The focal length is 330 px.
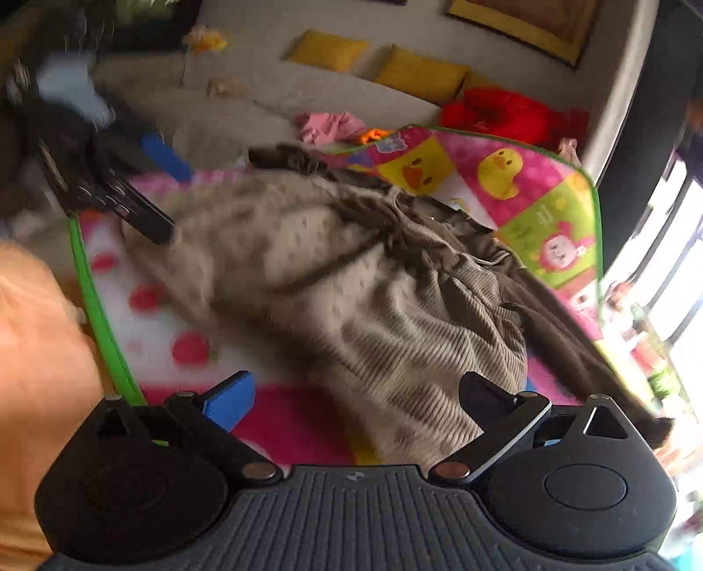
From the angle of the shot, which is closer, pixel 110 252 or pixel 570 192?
pixel 110 252

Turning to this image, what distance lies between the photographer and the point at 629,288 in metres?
2.341

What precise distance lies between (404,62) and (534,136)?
76.0cm

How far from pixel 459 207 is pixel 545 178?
21.9cm

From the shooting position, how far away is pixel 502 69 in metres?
1.135

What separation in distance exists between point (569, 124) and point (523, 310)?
3.335ft

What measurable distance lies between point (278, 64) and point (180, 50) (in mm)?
945

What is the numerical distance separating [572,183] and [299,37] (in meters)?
1.755

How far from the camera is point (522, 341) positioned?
28.9cm

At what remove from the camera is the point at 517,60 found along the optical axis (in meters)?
1.081

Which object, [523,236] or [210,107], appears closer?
[523,236]

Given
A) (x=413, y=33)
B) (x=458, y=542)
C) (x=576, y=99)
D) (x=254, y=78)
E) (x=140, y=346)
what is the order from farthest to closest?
(x=254, y=78)
(x=413, y=33)
(x=576, y=99)
(x=140, y=346)
(x=458, y=542)

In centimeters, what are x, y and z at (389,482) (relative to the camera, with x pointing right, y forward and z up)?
(0.6, 5.5, -3.5)

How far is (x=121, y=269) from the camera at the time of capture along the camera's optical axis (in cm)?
22.2

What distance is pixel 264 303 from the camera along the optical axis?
0.224 meters

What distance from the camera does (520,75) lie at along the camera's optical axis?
110.7 centimetres

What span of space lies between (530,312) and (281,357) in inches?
10.61

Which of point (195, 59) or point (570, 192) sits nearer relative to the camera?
point (570, 192)

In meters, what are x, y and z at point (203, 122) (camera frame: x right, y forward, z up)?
(-0.574, 1.007, 0.659)

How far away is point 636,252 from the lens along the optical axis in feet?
8.325

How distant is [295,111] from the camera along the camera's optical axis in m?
1.424

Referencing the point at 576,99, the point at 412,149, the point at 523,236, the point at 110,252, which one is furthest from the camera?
the point at 576,99

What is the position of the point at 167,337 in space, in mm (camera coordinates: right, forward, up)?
(-126, 192, -27)
